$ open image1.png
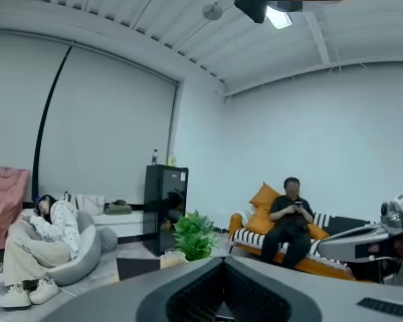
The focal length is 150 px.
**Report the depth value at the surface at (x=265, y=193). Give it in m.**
1.87 m from the camera.

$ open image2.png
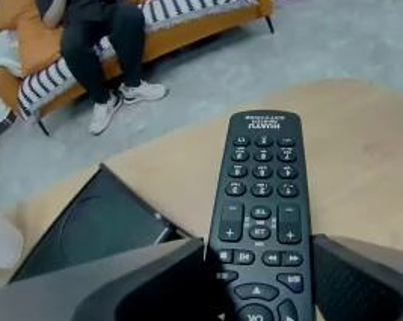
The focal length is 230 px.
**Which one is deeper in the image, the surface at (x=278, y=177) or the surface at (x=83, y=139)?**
The surface at (x=83, y=139), it's more distant.

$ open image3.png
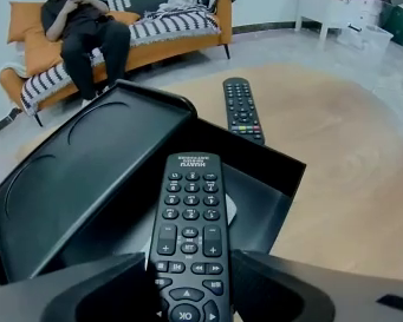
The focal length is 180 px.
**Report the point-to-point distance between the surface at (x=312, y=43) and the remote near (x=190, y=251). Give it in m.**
Around 2.40 m.

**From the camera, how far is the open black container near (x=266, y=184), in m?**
Roughly 0.20 m from the viewpoint.

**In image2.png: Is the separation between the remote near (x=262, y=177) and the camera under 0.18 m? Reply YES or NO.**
YES

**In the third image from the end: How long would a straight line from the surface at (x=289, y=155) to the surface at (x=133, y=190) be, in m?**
Roughly 2.28 m in a straight line.

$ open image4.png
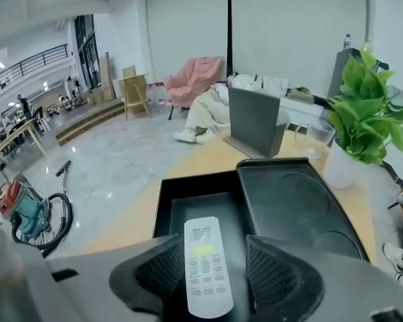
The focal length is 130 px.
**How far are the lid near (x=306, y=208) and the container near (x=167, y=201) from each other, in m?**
I get 0.21 m.

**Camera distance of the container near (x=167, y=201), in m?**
0.22 m from the camera.

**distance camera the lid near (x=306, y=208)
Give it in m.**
0.13 m from the camera.

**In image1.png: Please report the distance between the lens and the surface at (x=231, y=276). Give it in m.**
Looks like 0.08 m.

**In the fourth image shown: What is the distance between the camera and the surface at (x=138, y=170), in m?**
Maybe 1.07 m.

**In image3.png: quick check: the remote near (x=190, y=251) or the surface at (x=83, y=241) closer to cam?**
the remote near (x=190, y=251)

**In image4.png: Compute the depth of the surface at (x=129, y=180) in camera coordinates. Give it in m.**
That's 0.98 m.

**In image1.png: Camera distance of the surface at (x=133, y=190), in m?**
The camera is 2.05 m from the surface at (x=133, y=190).

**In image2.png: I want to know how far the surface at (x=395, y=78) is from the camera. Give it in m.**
The depth is 0.80 m.

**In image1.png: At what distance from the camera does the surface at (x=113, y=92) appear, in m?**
That's 1.96 m.

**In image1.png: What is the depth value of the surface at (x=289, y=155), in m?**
Estimated at 2.00 m.

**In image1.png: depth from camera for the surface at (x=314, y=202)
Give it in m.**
About 1.60 m.

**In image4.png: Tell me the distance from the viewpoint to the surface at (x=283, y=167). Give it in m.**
Depth: 0.19 m.

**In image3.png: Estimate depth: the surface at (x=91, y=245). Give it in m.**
About 0.13 m from the camera.

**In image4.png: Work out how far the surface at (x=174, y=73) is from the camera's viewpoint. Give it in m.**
2.25 m from the camera.

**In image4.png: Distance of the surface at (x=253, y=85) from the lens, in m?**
Roughly 1.22 m from the viewpoint.

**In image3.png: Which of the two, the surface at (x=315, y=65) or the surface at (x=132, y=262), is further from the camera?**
The surface at (x=315, y=65) lies farther out.

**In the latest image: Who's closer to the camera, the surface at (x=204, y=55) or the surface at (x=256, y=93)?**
The closer one is the surface at (x=256, y=93).

